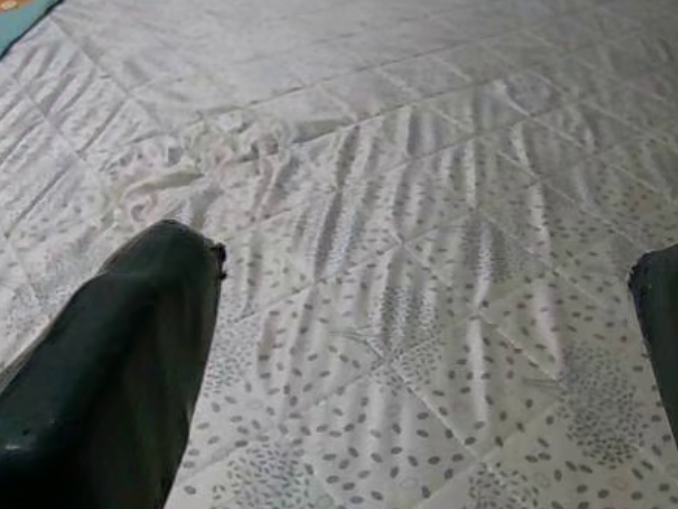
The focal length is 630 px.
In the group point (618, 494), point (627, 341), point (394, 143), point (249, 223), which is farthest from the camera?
point (394, 143)

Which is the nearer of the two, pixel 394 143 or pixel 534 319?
pixel 534 319

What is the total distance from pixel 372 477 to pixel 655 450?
208 millimetres

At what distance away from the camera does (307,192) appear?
0.648 meters

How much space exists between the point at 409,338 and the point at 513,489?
141mm

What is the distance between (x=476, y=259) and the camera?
587mm

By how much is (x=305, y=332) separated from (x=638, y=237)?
35.2 centimetres

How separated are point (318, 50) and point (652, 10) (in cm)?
59.4

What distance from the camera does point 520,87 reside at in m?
0.819

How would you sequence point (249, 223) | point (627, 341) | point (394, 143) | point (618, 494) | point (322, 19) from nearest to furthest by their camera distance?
point (618, 494), point (627, 341), point (249, 223), point (394, 143), point (322, 19)

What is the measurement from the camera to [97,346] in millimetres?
67

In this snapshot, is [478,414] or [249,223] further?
[249,223]

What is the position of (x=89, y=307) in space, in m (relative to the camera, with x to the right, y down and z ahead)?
(-0.027, 0.006, 0.072)

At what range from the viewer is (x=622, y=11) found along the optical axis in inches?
39.88

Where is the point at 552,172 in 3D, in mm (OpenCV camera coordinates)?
(239, -92, 689)

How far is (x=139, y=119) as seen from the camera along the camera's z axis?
28.98 inches

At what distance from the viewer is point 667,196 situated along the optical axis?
2.202 ft

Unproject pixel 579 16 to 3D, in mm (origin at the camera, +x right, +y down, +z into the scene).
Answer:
(390, -385, 990)

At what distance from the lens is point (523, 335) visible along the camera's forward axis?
52.5cm

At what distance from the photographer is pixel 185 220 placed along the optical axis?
0.614m

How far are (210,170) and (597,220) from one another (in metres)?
0.404

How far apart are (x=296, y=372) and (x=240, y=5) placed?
0.671 metres

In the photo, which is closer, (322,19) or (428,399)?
(428,399)
